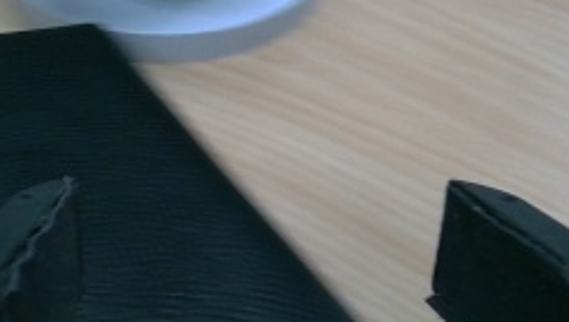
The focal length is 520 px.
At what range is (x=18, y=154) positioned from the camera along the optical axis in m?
0.16

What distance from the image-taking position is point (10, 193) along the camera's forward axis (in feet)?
0.49

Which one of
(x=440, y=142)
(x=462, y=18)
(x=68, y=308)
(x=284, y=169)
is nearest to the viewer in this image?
(x=68, y=308)

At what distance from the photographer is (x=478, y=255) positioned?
0.09 metres

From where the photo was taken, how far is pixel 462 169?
8.11 inches

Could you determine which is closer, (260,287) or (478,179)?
(260,287)

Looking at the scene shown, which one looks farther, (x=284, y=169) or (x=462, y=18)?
(x=462, y=18)

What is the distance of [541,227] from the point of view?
0.270 feet

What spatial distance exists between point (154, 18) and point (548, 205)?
16.9 centimetres

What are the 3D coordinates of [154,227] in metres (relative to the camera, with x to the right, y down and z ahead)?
(-0.038, 0.019, 0.150)

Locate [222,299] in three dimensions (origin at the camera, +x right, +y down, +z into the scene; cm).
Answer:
(-1.7, 3.7, 13.9)

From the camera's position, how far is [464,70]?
24.5 centimetres

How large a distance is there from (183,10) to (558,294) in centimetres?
19.1

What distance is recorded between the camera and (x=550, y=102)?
9.41 inches

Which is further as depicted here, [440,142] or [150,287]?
[440,142]

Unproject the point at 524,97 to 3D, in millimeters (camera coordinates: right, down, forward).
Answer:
(101, -27, 238)

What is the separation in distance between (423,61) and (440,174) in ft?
0.21

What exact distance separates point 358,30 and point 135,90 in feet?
0.39

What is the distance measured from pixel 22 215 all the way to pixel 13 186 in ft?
0.28

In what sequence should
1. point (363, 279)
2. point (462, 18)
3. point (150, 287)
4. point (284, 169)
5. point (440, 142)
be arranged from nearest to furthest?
point (150, 287) < point (363, 279) < point (284, 169) < point (440, 142) < point (462, 18)

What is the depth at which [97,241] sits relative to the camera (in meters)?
0.14

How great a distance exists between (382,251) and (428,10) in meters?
0.15

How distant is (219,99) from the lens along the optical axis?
211mm
